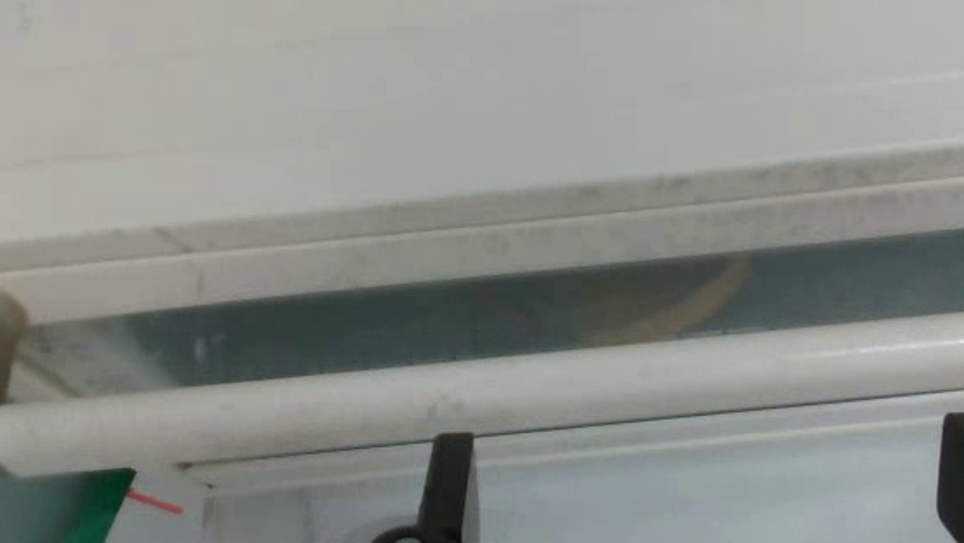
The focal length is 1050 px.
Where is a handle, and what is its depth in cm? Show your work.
Pixel: (528, 387)
Opposite edges: (532, 356), (539, 428)
Span in the image = sqrt((539 - 532)^2 + (428 - 356)^2) = 72 px
Physical span: about 2.1 cm
Depth = focal length * physical span / span in the image = 1050 * 2.1 / 72 = 30.6 cm
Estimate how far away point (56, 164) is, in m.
0.30
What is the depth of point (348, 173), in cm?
28.9
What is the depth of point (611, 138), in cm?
28.8
